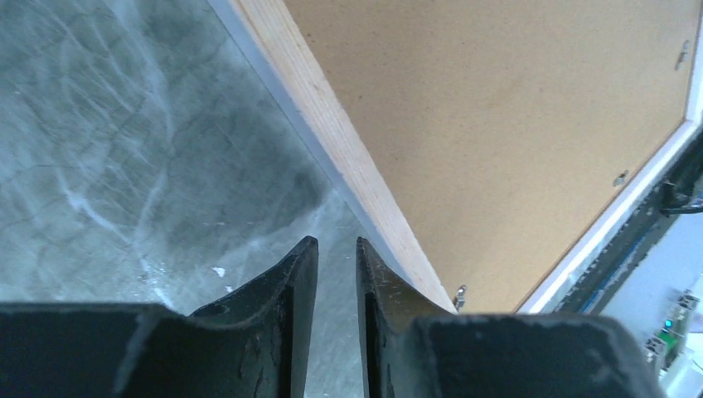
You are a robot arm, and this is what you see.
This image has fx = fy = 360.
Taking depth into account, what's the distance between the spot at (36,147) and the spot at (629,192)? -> Around 415 mm, point to point.
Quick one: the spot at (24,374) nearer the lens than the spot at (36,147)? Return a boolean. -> True
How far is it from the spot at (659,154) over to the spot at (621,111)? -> Looks like 113 mm.
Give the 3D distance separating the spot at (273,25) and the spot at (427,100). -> Best guess: 83 mm.
